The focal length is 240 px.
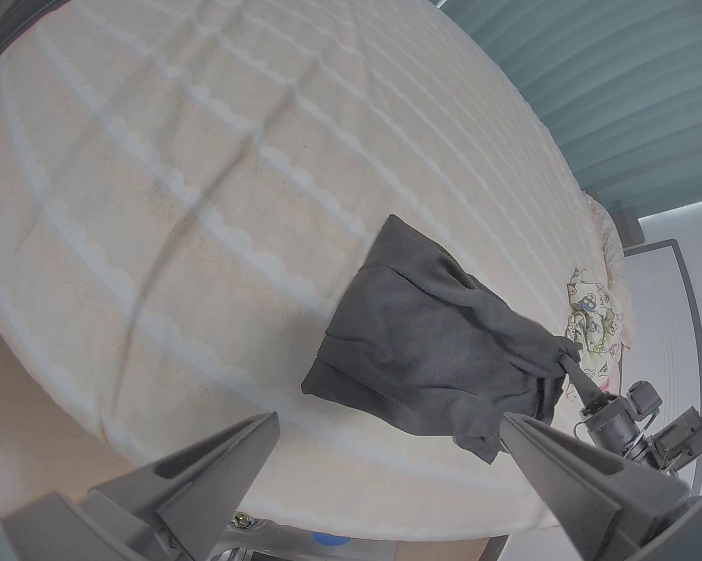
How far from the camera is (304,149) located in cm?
20.7

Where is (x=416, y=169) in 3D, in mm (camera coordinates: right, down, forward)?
(74, -133, 266)

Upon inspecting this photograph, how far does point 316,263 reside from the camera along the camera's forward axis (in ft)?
0.617

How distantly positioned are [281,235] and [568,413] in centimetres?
63.2

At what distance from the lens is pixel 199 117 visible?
169 millimetres

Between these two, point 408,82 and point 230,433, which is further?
point 408,82

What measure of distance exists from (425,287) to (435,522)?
252mm

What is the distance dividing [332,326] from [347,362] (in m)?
0.027

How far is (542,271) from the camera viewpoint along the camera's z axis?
36.9 cm

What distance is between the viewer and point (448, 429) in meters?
0.180

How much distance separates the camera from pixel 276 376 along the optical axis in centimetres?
15.3

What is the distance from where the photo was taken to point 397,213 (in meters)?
0.237

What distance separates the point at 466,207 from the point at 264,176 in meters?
0.250

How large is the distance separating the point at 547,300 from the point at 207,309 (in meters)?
0.508

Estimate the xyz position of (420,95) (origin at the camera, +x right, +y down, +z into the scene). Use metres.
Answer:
(0.099, -0.297, 0.319)

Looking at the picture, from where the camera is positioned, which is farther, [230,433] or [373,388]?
[373,388]

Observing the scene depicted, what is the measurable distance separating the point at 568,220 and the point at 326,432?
2.854 ft

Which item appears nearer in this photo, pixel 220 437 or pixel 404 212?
pixel 220 437

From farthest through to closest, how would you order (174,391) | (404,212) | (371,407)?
(404,212) > (371,407) > (174,391)

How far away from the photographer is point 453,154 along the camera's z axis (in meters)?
0.313

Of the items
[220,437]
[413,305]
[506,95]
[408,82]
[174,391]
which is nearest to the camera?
[220,437]

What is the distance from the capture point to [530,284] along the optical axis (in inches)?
13.21

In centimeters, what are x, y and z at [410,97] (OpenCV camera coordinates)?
(7.8, -27.4, 30.3)
